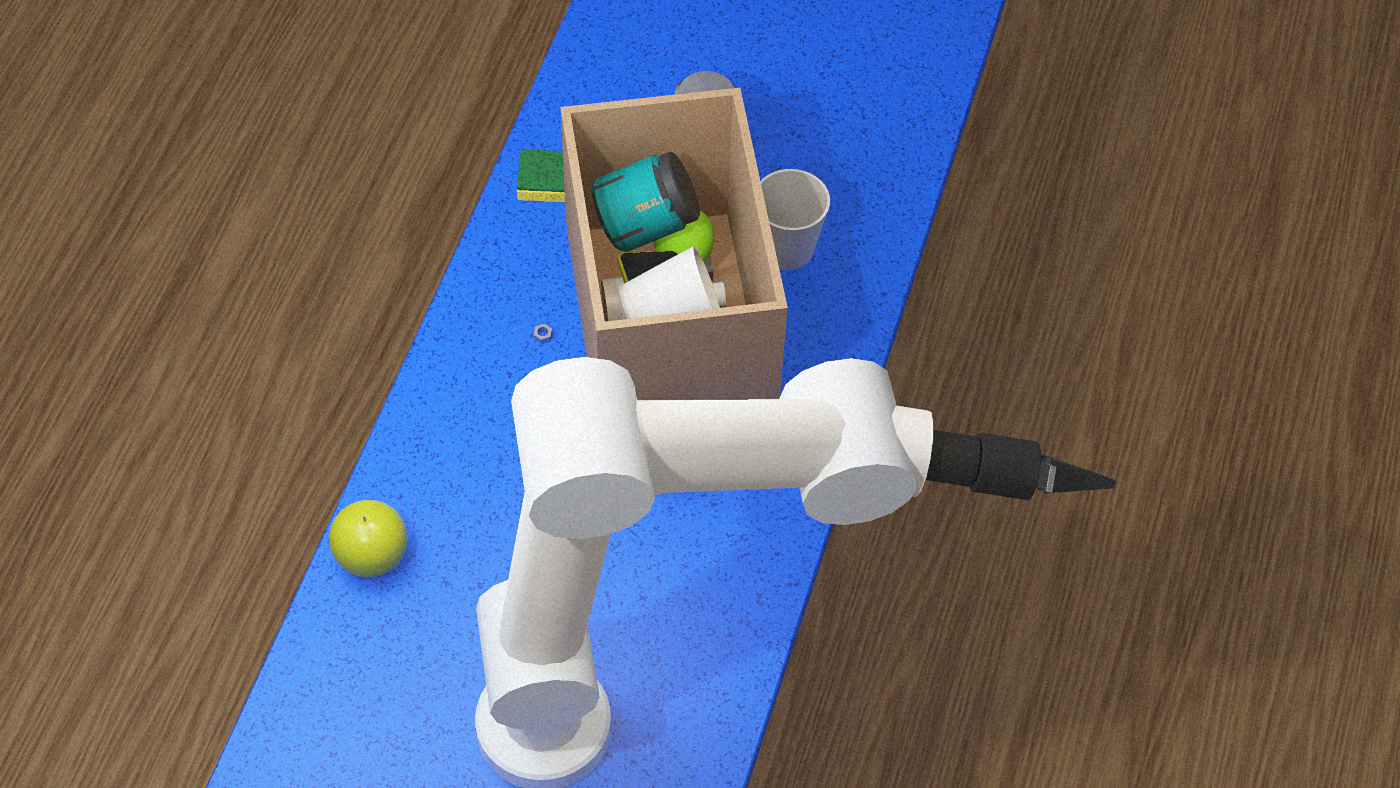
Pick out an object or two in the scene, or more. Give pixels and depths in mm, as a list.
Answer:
- jar [645, 201]: 2572 mm
- nut [540, 330]: 2670 mm

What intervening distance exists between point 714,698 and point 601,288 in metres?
0.513

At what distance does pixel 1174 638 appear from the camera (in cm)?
326.3

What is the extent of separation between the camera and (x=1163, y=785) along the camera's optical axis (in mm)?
3143

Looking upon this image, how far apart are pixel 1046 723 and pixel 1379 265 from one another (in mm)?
969

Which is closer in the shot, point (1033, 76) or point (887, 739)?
point (887, 739)

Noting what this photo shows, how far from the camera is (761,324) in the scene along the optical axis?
8.033 ft

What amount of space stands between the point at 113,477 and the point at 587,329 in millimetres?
1092

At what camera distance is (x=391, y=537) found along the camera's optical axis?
2452 mm

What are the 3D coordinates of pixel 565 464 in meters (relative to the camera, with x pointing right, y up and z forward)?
(-0.109, -0.057, 1.893)

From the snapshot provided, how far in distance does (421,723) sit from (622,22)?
0.977 m

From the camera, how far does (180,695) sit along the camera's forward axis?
3.188 metres

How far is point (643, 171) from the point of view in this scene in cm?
258.0

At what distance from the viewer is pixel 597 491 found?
1.908 m

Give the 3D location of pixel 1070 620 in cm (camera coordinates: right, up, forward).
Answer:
(51.8, -31.7, 327.5)

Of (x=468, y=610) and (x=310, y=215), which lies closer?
(x=468, y=610)

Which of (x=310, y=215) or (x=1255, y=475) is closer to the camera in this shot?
(x=1255, y=475)

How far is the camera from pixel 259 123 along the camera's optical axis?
3.730 meters
